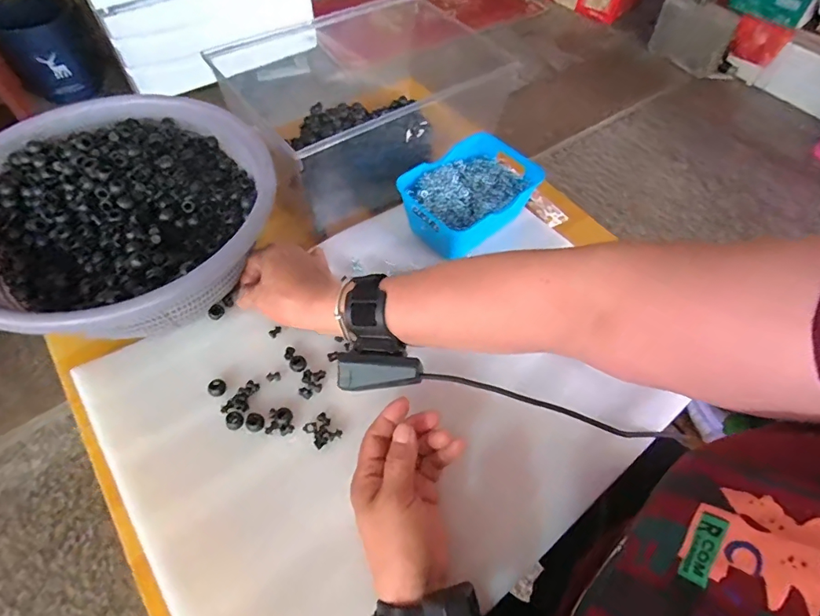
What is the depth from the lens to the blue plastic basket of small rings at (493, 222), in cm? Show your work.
Edge pixels: (413, 232), (519, 152)
Actual span across the view ≈ 15.1 cm
Span in pixels = √((519 − 413)² + (232 − 152)²) = 133 px
Focal length ≈ 450 px
Depth = focal length × actual span ÷ span in pixels = 450 × 15.1 ÷ 133 = 51.1 cm
